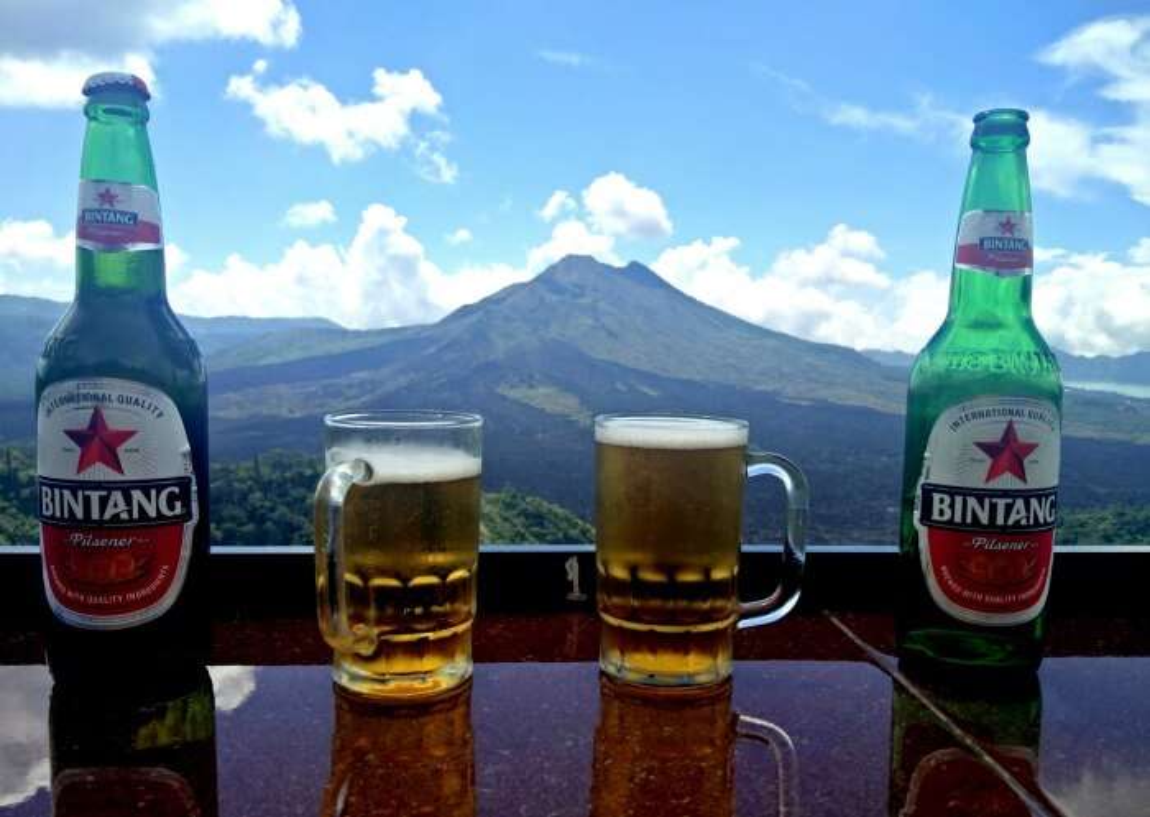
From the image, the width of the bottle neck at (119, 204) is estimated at 1.6 in.
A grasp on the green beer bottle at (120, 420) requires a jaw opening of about 3.2 in.
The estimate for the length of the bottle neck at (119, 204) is 4.1 in.
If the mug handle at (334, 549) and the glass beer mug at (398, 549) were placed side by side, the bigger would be the glass beer mug.
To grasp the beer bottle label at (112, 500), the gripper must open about 2.9 in.
